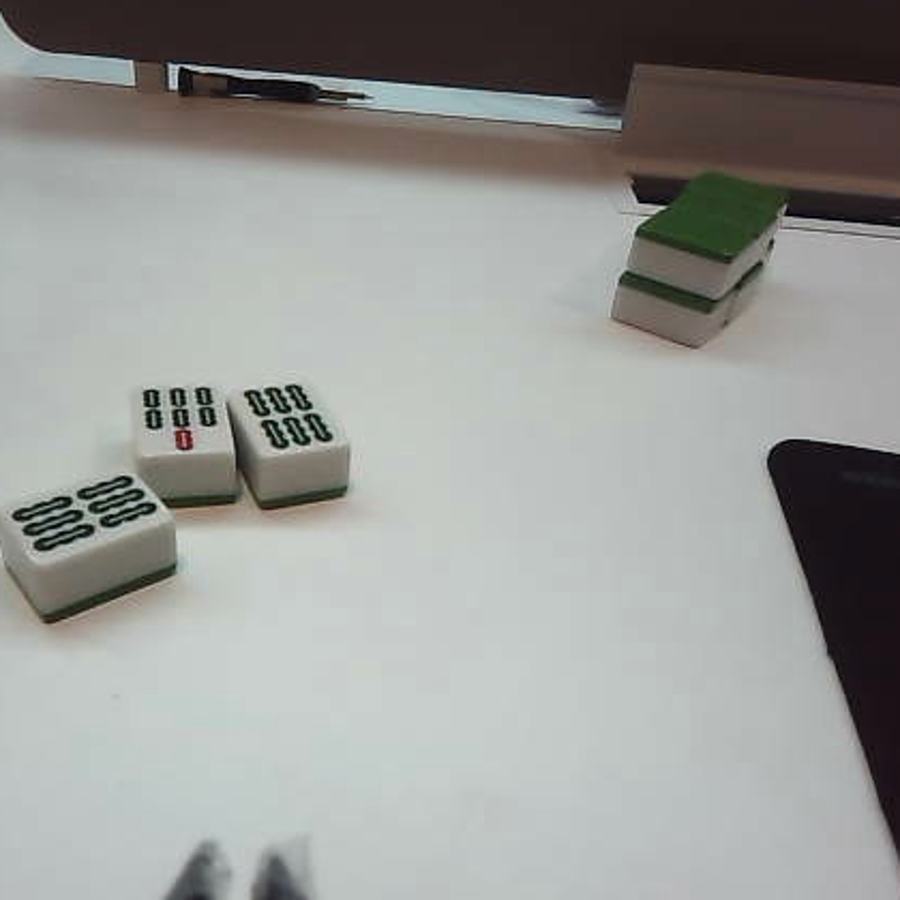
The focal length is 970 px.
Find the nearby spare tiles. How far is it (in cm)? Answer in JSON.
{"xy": [174, 474], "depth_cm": 31.9}
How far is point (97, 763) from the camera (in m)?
0.247
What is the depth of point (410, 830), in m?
0.236
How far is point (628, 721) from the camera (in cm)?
26.7
